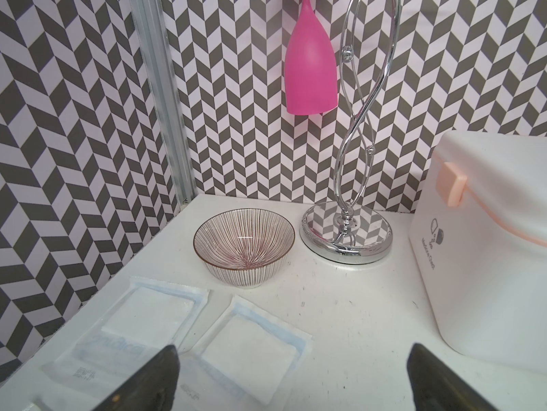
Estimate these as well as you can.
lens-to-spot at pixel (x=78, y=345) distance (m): 0.22
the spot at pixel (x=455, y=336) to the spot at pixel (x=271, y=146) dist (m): 0.38
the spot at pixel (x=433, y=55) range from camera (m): 0.36
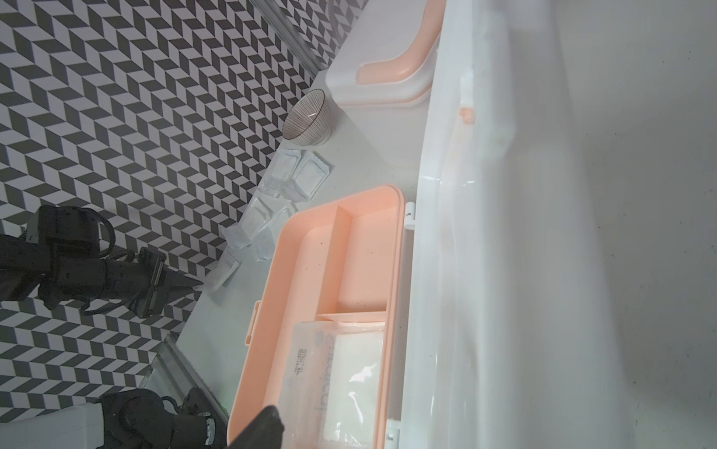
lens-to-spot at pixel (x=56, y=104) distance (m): 0.50
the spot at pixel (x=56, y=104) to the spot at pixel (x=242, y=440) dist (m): 0.66
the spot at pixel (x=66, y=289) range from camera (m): 0.35
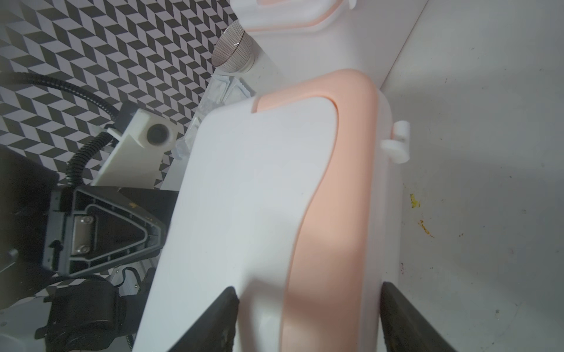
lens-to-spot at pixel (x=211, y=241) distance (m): 0.12
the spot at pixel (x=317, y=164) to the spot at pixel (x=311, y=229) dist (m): 0.03
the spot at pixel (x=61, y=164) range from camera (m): 0.44
